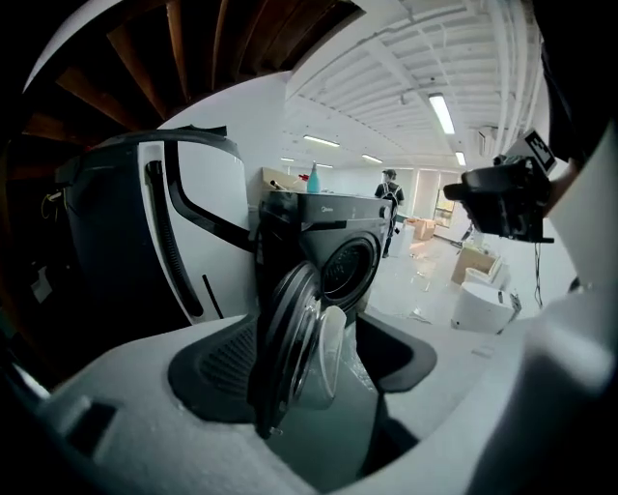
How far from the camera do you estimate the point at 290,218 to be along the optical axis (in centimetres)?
51.3

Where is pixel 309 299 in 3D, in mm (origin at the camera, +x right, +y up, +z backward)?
(1, -116, -292)

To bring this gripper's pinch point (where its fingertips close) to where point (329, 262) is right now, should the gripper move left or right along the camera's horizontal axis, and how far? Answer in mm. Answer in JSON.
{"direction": "right", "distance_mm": 79}

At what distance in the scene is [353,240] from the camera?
631mm

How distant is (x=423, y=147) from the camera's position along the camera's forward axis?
310.0 centimetres

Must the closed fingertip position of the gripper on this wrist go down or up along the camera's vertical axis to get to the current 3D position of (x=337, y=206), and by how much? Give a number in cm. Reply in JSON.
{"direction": "up", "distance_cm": 18.9}

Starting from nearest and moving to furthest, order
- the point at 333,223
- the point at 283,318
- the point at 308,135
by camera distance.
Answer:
the point at 283,318, the point at 333,223, the point at 308,135

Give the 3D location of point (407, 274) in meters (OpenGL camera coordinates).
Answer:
(1.671, -0.519, -2.189)

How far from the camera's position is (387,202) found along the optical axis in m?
0.697

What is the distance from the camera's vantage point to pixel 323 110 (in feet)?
7.927

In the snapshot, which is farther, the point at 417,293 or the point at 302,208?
the point at 417,293

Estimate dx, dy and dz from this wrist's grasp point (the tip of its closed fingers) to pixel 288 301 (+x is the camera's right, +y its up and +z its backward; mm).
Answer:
(-43, -45, -127)

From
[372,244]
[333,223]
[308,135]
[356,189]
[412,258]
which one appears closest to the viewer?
[333,223]

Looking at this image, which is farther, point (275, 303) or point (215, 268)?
point (215, 268)

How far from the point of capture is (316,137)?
136.40 inches

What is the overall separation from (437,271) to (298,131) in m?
4.857

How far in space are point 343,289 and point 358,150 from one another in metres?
5.531

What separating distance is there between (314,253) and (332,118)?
3.671m

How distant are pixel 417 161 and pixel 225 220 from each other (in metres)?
6.511

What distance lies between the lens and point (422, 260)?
267.9 centimetres

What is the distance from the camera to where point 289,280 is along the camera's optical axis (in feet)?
0.892

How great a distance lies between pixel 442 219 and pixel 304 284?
19.996 ft

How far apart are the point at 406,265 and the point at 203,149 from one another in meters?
3.126

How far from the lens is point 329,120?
282.2 centimetres

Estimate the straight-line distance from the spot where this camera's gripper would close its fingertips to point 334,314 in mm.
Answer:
285

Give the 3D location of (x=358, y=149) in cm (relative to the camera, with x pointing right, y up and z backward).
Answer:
(179.1, 340.1, -457.2)

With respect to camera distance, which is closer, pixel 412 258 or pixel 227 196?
pixel 227 196
